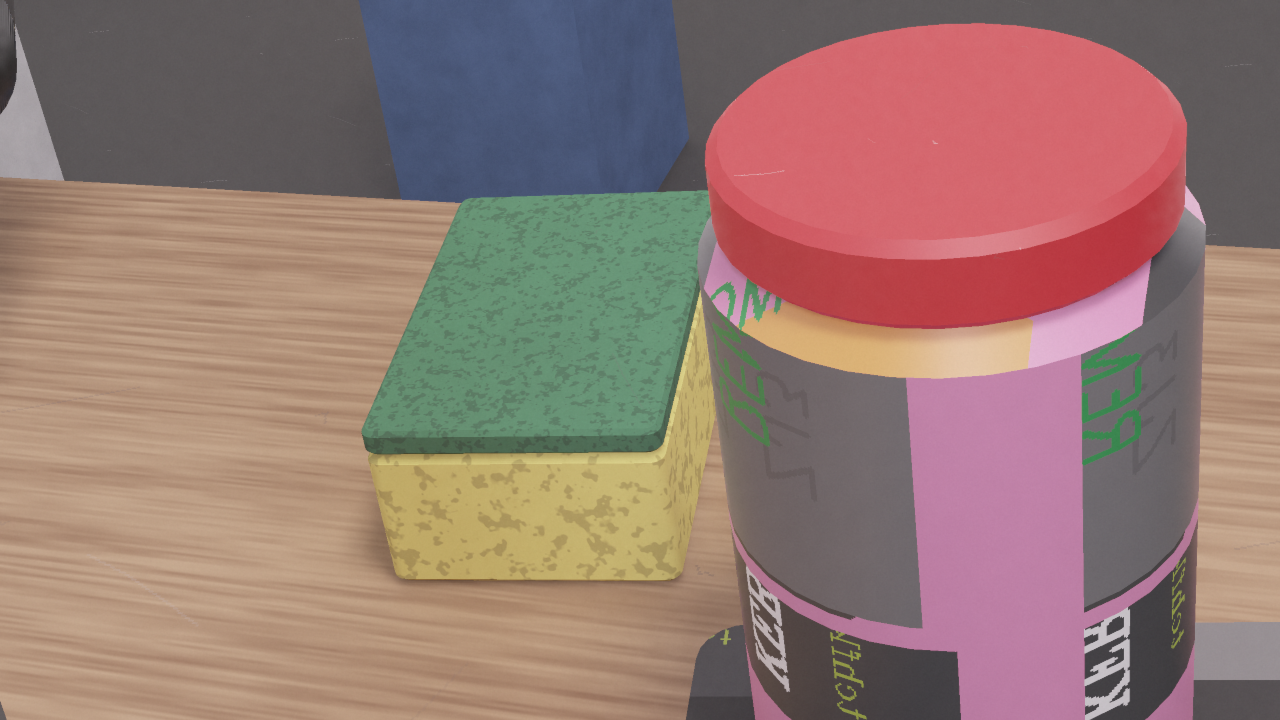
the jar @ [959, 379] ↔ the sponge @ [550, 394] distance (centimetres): 15.2
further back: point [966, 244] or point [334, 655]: point [334, 655]
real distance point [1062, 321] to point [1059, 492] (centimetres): 2.8
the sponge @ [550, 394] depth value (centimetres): 44.2
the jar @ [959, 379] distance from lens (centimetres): 30.4
